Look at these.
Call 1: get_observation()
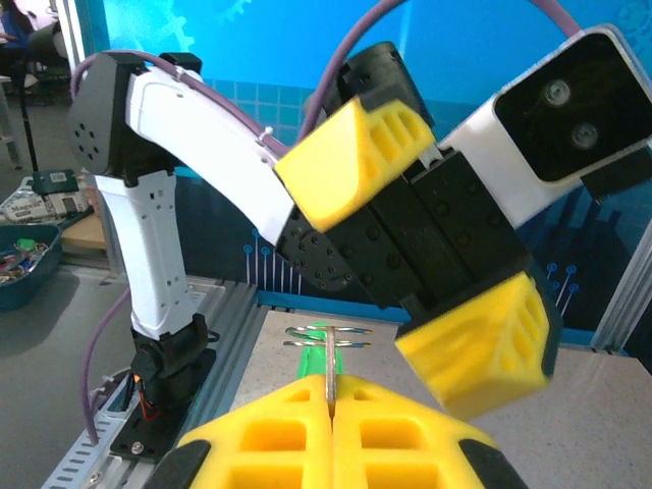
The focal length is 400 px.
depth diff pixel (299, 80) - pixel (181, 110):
0.343 metres.
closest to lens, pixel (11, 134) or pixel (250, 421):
Pixel (250, 421).
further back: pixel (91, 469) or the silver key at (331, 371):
Pixel (91, 469).
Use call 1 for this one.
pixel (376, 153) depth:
0.112 metres.
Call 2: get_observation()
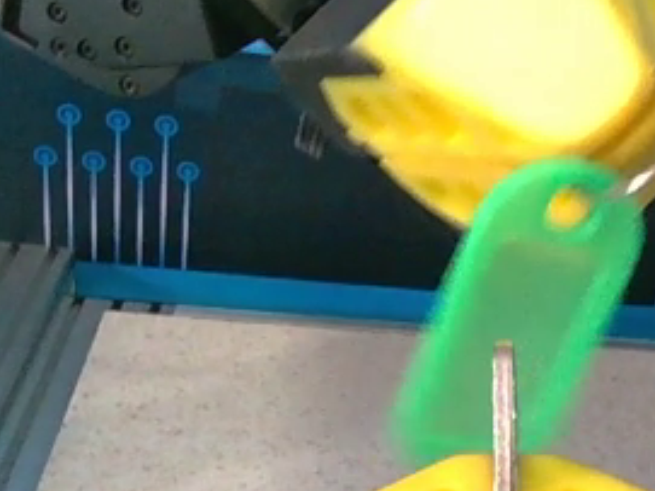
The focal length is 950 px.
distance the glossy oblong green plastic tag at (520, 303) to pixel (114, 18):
0.192 metres.
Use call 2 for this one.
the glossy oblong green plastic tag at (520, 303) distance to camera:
0.119 metres.
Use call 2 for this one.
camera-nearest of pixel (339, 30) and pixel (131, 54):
Pixel (339, 30).
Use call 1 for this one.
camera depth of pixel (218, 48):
0.649 metres.
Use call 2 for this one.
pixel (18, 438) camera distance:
0.661 metres.
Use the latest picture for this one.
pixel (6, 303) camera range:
0.770 metres.
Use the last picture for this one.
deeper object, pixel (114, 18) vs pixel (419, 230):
Pixel (419, 230).
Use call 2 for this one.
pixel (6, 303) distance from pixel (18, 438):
0.142 metres.
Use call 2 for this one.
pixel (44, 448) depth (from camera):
0.655 metres.
